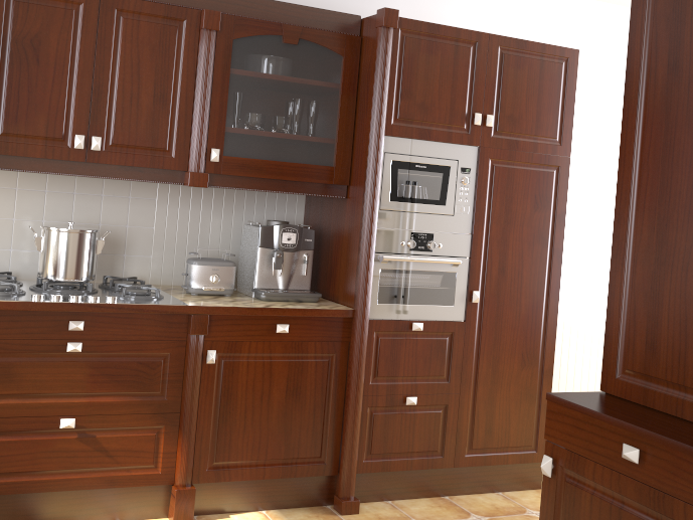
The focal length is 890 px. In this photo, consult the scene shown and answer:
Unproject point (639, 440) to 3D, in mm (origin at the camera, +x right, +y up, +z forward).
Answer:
(671, -410, 2110)

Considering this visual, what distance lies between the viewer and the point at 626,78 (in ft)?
7.86

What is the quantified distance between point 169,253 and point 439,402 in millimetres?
1332

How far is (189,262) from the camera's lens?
3620mm

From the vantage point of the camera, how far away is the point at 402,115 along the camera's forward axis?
3675mm

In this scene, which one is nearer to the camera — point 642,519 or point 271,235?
point 642,519

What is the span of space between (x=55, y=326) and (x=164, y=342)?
0.40 m

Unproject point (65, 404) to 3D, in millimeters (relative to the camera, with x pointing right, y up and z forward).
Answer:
(-999, -513, 3191)

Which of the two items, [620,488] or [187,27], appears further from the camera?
[187,27]

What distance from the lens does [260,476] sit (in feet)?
11.7

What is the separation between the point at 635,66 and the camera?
237 centimetres

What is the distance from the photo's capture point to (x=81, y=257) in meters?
3.35

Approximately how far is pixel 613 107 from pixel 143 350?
118 inches

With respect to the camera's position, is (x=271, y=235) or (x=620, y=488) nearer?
(x=620, y=488)

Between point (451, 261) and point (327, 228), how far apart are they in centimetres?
56

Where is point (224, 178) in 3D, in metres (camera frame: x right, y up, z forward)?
(-0.48, 0.32, 3.50)

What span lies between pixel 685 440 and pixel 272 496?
1.98 meters

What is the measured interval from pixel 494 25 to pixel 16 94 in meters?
2.48

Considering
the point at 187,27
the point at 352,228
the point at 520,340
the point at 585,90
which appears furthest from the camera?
the point at 585,90

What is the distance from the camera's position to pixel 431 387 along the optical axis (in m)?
3.87

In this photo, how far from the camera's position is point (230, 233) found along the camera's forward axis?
400cm

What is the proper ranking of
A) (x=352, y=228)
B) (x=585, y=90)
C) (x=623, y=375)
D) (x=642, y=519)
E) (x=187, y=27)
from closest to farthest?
(x=642, y=519)
(x=623, y=375)
(x=187, y=27)
(x=352, y=228)
(x=585, y=90)

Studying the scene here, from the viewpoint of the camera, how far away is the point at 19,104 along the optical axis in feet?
10.2
